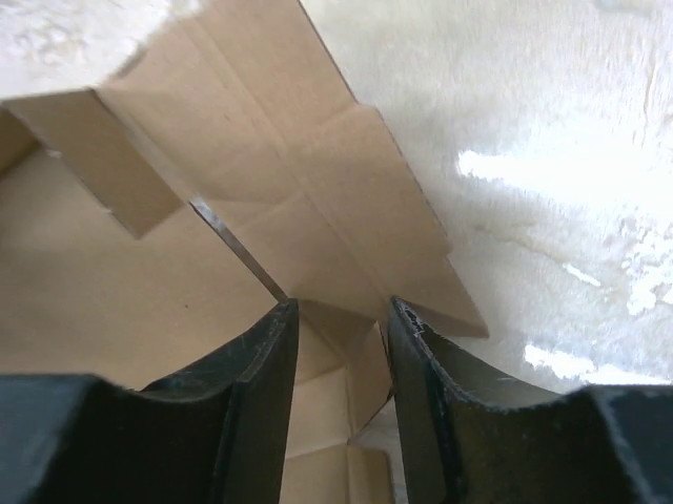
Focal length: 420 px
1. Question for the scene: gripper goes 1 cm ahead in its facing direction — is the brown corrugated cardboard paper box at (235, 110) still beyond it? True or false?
True.
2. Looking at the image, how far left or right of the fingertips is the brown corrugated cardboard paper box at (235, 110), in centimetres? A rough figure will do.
3 cm to the left.
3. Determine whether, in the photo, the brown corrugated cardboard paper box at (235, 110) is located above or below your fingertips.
Above.
